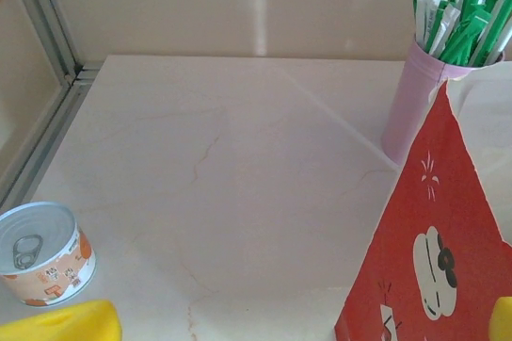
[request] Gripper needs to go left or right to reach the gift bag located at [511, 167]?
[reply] Right.
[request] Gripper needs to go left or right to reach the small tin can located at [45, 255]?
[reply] Left.
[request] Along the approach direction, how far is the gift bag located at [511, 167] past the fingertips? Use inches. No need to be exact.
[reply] 5 inches.
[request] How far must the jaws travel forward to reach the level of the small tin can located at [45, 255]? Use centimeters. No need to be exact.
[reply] 18 centimeters.
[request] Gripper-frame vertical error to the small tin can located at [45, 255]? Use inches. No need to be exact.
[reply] Down by 5 inches.
